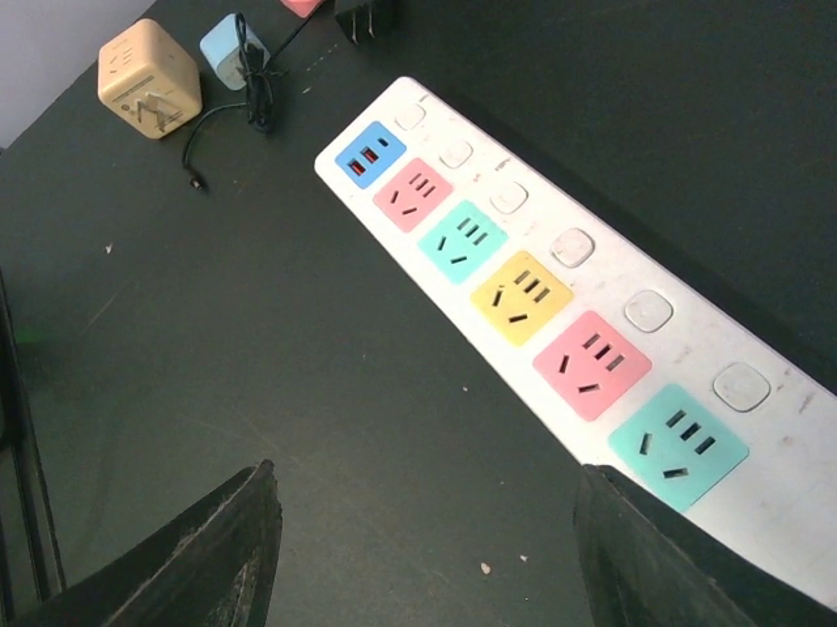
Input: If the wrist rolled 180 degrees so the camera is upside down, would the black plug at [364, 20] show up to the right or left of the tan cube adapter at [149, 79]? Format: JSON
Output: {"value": "left"}
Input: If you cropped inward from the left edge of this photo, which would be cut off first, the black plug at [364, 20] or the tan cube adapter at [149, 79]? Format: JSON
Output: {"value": "the tan cube adapter"}
